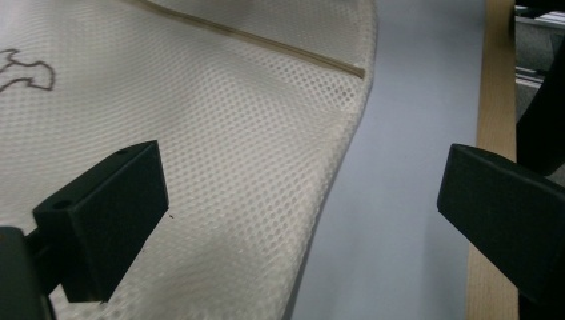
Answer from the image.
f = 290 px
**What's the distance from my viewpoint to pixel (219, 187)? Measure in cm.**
I'd estimate 14.4 centimetres.

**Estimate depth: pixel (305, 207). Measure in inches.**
Approximately 5.4 inches.

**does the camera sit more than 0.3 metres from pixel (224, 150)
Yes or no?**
No

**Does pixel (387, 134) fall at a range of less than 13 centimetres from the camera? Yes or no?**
No

